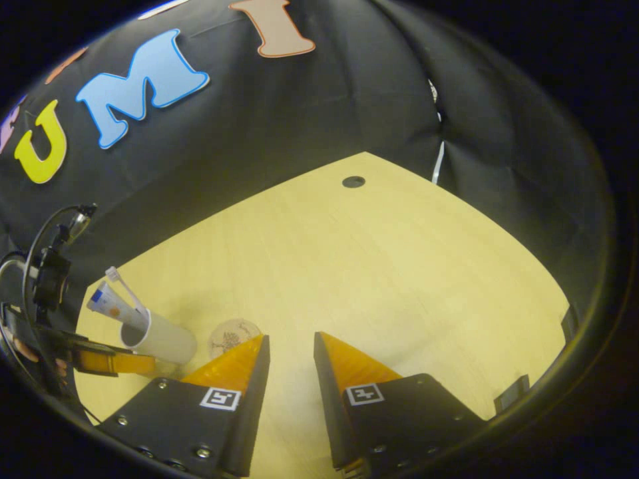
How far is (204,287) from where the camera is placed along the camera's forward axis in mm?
372

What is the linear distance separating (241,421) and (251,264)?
356mm

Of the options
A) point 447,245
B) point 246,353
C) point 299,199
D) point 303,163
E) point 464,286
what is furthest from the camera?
point 303,163

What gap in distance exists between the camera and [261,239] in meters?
0.438

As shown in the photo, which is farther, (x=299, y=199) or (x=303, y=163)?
(x=303, y=163)

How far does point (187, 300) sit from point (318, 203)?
0.358 m

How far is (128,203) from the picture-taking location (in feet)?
1.420

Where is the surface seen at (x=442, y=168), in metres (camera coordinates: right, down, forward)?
(0.438, -0.285, 0.646)

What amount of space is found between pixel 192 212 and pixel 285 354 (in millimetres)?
505

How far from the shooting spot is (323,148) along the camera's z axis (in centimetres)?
56.4

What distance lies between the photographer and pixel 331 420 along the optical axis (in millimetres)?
66

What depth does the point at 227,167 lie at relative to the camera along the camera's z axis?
1.631 feet

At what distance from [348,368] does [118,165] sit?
2.144ft

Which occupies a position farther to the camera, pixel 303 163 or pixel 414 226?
pixel 303 163

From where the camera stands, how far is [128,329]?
0.193 meters

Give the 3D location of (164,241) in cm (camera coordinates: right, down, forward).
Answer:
(-47.2, -0.4, 55.3)

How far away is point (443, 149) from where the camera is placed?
58.9 cm

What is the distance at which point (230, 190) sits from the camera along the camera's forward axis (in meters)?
0.548

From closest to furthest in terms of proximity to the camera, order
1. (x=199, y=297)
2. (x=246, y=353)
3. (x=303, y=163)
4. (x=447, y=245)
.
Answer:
(x=246, y=353)
(x=447, y=245)
(x=199, y=297)
(x=303, y=163)

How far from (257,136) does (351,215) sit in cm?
31.4

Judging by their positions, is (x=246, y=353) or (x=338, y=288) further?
(x=338, y=288)

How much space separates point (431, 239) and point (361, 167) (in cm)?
31.9

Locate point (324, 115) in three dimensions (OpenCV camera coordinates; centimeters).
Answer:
(3.0, -36.8, 49.2)
